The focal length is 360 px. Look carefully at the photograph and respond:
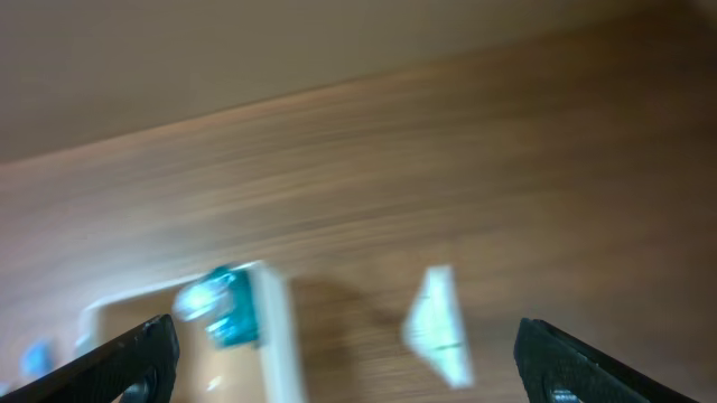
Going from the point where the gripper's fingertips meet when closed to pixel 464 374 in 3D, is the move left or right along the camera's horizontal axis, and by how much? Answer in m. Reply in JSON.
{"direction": "right", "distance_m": 0.122}

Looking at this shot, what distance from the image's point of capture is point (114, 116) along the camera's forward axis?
0.540 metres

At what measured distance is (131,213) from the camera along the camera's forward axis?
0.523 metres

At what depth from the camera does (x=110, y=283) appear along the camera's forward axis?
0.486 metres

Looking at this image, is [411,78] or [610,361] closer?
[610,361]

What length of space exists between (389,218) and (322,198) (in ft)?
0.317

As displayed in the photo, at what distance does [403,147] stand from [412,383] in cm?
30.3

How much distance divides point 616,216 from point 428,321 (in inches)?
10.70

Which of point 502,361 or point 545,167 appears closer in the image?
point 502,361

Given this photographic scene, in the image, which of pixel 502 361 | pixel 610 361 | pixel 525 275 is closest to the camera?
pixel 610 361

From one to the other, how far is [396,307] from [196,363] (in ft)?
0.822

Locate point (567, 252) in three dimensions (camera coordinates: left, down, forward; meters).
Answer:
(-0.259, 0.064, 0.442)

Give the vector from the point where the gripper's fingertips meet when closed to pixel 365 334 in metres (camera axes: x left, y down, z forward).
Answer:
(-0.013, 0.124, 0.336)

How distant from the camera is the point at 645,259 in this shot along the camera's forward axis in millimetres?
430

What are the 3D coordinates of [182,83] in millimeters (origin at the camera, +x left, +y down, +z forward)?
(245, -165, 511)

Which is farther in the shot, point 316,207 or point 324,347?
point 316,207

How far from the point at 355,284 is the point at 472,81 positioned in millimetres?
349

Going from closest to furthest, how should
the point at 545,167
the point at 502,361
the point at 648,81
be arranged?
the point at 502,361, the point at 545,167, the point at 648,81

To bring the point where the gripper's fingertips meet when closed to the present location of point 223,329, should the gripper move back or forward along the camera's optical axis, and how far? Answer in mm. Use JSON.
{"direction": "forward", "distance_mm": 224}

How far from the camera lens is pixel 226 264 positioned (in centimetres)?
48.0

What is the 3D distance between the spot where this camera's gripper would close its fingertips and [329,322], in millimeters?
365

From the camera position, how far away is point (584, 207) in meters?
0.460

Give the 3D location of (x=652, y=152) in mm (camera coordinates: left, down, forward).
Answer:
(-394, -63, 477)

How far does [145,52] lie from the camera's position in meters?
0.456

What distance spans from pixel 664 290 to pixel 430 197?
28.7cm

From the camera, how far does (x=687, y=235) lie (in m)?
0.435

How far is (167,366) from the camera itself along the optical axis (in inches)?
3.45
